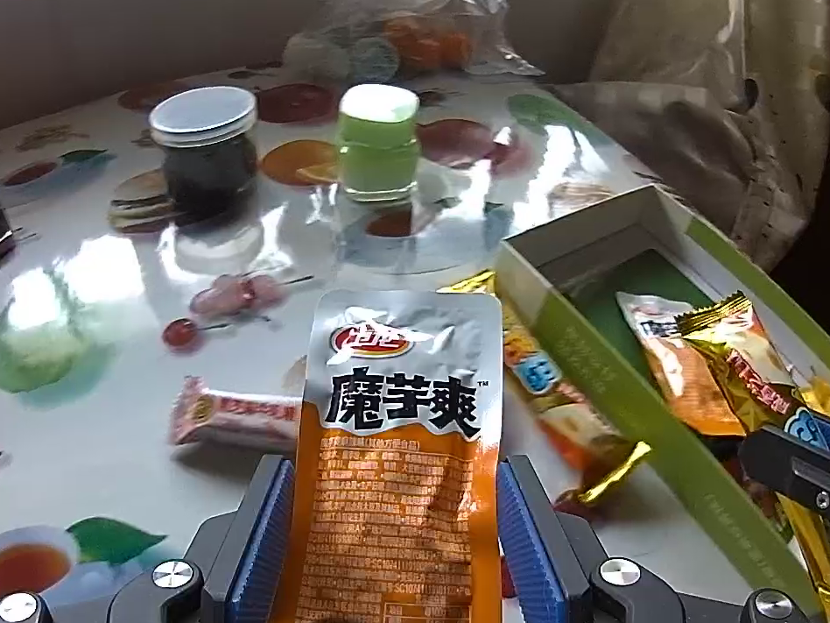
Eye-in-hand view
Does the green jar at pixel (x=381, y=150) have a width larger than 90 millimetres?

Nope.

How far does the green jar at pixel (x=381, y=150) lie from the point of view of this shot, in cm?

Roughly 31.8 centimetres from the viewpoint.

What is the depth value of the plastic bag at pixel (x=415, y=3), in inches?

Its depth is about 16.5 inches.

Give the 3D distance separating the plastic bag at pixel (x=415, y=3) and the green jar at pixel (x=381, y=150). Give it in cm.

I'd say 21.1 centimetres.

